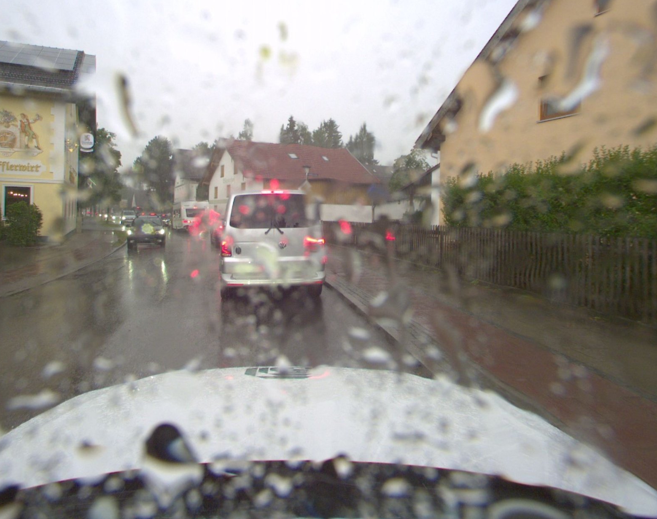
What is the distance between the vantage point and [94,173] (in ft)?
105

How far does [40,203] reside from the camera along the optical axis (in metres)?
16.5

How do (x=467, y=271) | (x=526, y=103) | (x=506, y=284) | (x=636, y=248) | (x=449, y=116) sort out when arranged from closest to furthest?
(x=636, y=248), (x=506, y=284), (x=467, y=271), (x=526, y=103), (x=449, y=116)

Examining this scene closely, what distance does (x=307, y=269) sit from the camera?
6820mm

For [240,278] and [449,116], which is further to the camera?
[449,116]

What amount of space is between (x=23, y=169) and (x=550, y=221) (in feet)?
63.4

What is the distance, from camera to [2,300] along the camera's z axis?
723 cm

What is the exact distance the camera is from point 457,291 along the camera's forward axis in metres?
7.68

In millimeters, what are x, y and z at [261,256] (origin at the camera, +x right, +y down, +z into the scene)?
(-1148, -63, 6676)

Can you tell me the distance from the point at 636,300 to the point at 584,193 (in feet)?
5.17

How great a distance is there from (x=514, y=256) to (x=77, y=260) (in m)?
13.1

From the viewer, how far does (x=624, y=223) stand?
19.2 ft

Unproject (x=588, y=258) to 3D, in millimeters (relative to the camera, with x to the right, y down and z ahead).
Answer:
(3480, -57, 6209)

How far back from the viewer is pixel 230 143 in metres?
40.5

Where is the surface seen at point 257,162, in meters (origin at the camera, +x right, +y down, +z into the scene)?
(-7.19, -9.56, 39.17)

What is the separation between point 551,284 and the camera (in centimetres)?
680

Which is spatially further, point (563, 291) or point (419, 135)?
point (419, 135)

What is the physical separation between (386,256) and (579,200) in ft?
22.8

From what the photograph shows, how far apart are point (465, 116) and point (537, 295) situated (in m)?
8.49

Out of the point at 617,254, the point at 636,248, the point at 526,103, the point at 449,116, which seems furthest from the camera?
the point at 449,116

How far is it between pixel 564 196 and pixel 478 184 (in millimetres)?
2064

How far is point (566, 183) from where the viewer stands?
6810 mm

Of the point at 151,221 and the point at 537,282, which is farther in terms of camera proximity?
the point at 151,221
